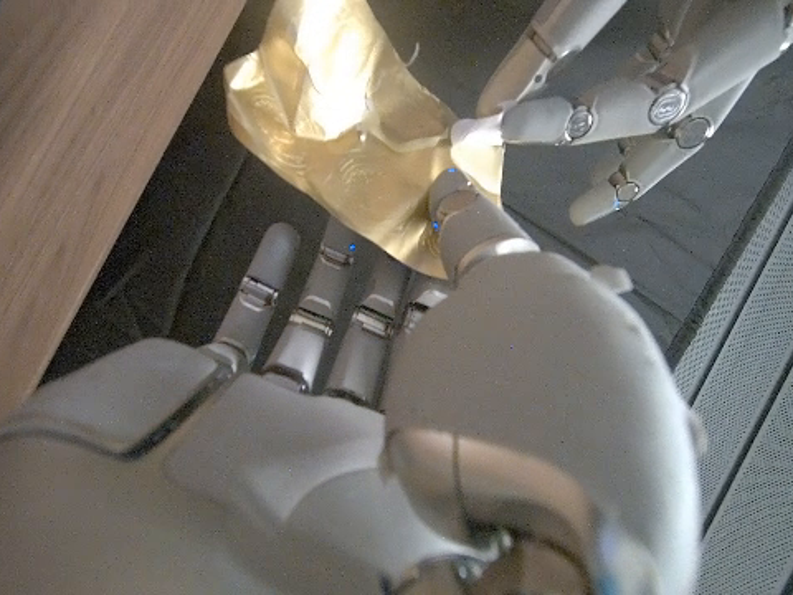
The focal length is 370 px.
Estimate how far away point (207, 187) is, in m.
0.51
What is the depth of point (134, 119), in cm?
39.9
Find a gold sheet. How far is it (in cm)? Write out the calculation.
Position in the image: (337, 134)
Edge pixels: (315, 199), (408, 73)
Size in pixels = √((408 − 315)² + (199 − 73)²) = 157 px
Physical size ≈ 5.6 cm
Distance from the camera = focal length × physical size / size in pixels = 370 × 5.6 / 157 = 13.2 cm
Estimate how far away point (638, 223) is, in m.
0.61
